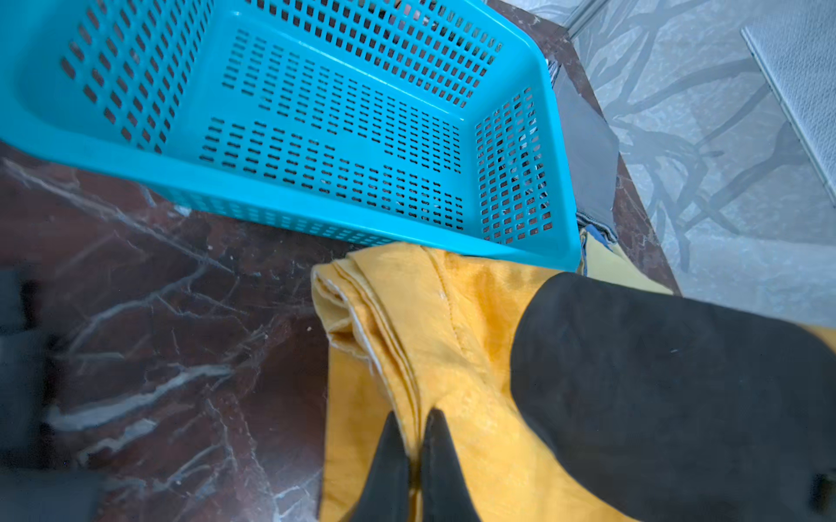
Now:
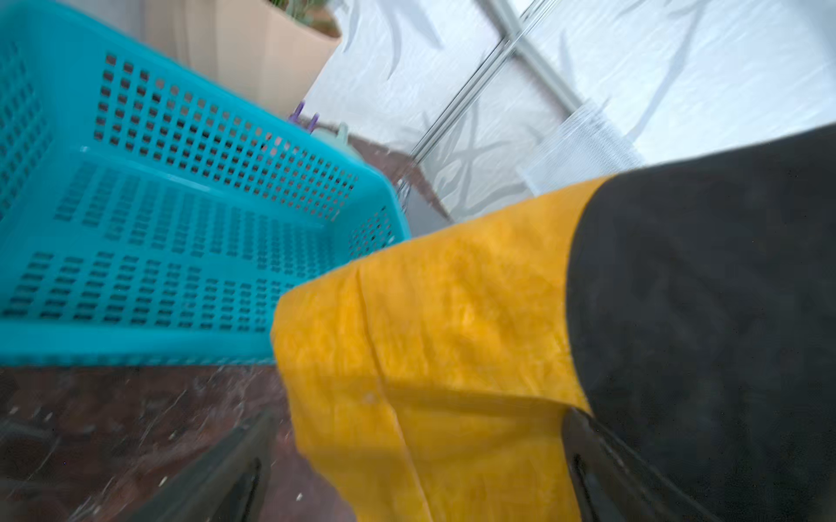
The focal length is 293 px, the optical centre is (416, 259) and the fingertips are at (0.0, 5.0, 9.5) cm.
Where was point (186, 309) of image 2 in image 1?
[323, 186]
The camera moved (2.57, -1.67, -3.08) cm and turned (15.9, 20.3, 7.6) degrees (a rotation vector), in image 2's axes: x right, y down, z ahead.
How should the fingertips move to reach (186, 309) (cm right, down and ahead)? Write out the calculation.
Same point in image 1: (323, 186)
Lens distortion: small, but non-square pixels can throw off triangulation
Depth by eye ≈ 25.9 cm
Right of the camera ≈ -20.4 cm
Down from the camera ≈ 4.2 cm
From the fingertips = (right, down, depth) − fingertips = (-20.4, 4.2, 25.9) − (0.0, 5.0, 9.5) = (-20.4, -0.8, 16.4) cm
Would the fingertips close on that exact spot? no
